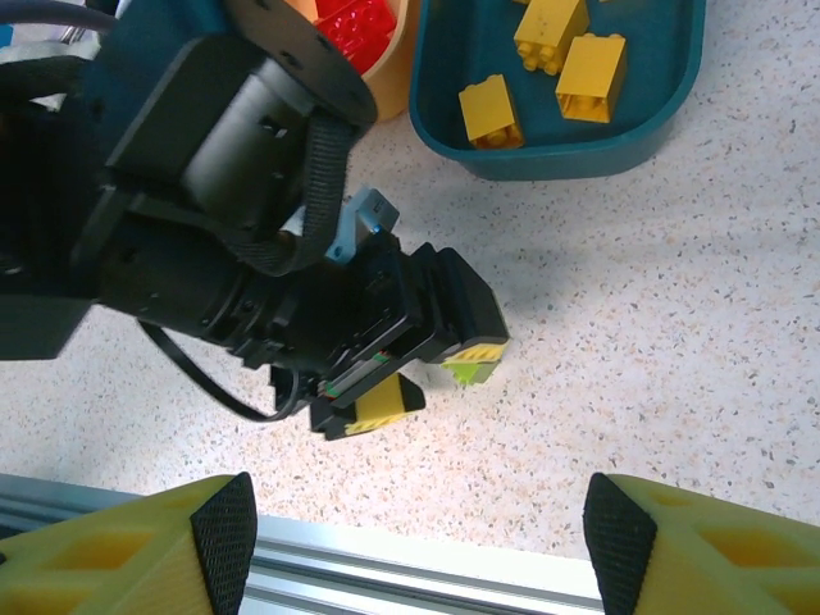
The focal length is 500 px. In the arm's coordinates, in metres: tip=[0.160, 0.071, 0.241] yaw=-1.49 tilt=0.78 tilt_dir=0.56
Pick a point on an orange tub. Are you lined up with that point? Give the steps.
Orange tub: at (391, 64)
Spot straight below the gripper: (582, 444)
Error right in the image ≈ -0.098 m
Error up in the image ≈ 0.254 m
Image right, in the arm's axes = (cos(yaw), sin(yaw)) = (cos(-1.49), sin(-1.49)) = (0.081, -0.997)
Image up, in the arm's axes = (-sin(yaw), cos(yaw)) = (0.997, 0.081)
Move = error right × image right + error up × image up = -0.098 × (0.081, -0.997) + 0.254 × (0.997, 0.081) = (0.245, 0.118) m
New position = tip + move = (0.160, 0.071) + (0.245, 0.118) = (0.405, 0.189) m
Distance to move = √(0.245² + 0.118²) = 0.272 m
Lined up (within 0.02 m)? 0.272 ≥ 0.02, so no
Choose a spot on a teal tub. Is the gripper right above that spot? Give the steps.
Teal tub: at (666, 77)
Spot straight below the gripper: (582, 444)
Error right in the image ≈ 0.070 m
Error up in the image ≈ 0.224 m
Image right, in the arm's axes = (cos(yaw), sin(yaw)) = (cos(-1.49), sin(-1.49)) = (0.081, -0.997)
Image up, in the arm's axes = (-sin(yaw), cos(yaw)) = (0.997, 0.081)
Move = error right × image right + error up × image up = 0.070 × (0.081, -0.997) + 0.224 × (0.997, 0.081) = (0.229, -0.052) m
New position = tip + move = (0.160, 0.071) + (0.229, -0.052) = (0.389, 0.019) m
Distance to move = √(0.229² + (-0.052)²) = 0.235 m
Lined up (within 0.02 m)? 0.235 ≥ 0.02, so no
